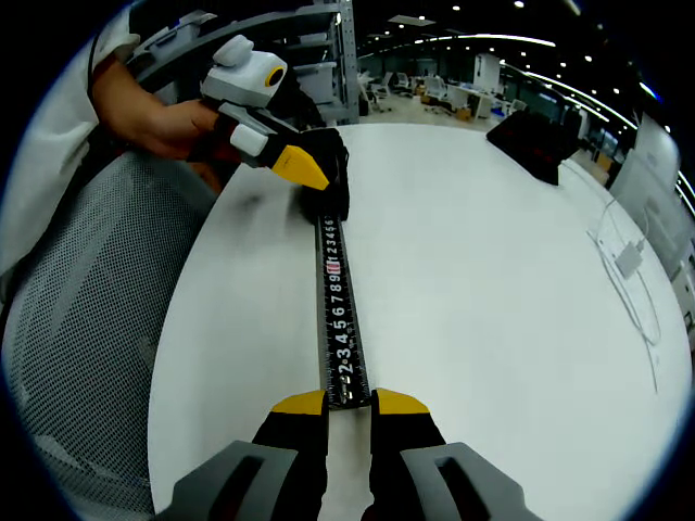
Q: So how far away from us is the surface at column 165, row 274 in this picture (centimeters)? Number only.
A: 21.0
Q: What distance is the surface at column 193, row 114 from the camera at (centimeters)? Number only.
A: 15.0
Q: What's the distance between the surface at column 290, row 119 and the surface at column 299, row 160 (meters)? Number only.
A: 0.910
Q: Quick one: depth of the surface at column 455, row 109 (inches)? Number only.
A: 117.9
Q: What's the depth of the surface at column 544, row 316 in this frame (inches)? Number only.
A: 5.9
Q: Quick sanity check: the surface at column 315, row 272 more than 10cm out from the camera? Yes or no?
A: Yes
